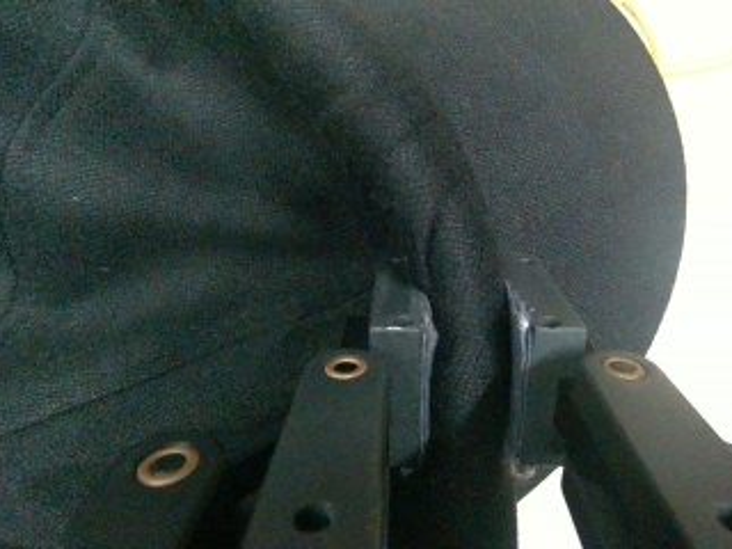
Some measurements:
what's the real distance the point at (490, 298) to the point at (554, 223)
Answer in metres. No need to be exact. about 0.06 metres
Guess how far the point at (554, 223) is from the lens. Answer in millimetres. about 139 millimetres
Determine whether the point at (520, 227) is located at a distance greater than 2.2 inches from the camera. yes
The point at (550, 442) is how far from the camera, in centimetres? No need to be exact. about 8 centimetres
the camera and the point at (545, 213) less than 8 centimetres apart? no
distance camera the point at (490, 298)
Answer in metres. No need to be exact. about 0.09 metres
